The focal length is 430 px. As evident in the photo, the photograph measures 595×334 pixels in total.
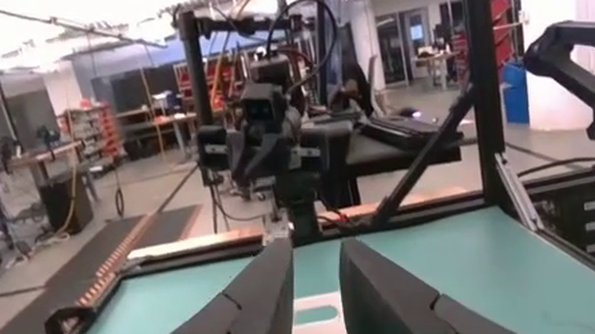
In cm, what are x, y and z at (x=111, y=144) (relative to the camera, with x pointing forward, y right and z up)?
(439.8, -192.9, 22.7)

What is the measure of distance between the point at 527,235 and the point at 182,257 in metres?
0.53

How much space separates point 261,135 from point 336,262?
211 millimetres

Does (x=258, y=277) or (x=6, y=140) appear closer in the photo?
(x=258, y=277)

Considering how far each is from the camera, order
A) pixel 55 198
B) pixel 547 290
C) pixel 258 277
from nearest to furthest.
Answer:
pixel 258 277 < pixel 547 290 < pixel 55 198

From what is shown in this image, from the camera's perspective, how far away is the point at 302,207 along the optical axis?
2.431 feet

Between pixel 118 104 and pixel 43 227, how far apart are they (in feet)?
5.11

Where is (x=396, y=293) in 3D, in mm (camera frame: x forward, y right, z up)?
(75, 17, -22)

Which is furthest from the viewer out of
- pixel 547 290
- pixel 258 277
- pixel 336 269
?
pixel 336 269

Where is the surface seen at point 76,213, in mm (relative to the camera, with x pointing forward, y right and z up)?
(3468, -1823, -381)

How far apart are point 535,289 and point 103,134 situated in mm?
4511

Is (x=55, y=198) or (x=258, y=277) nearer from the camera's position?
(x=258, y=277)

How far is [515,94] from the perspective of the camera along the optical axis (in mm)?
4040

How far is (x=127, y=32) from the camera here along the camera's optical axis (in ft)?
14.13

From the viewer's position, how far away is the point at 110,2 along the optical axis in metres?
4.17

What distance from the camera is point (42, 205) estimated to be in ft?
11.85

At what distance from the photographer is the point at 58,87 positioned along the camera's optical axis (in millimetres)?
4356

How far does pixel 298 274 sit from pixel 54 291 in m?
2.27

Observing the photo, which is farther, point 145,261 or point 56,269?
point 56,269

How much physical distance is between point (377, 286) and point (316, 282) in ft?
1.69

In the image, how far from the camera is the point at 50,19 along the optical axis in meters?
4.08

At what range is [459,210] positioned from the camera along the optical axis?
0.73 metres

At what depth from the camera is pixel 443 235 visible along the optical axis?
2.161 feet
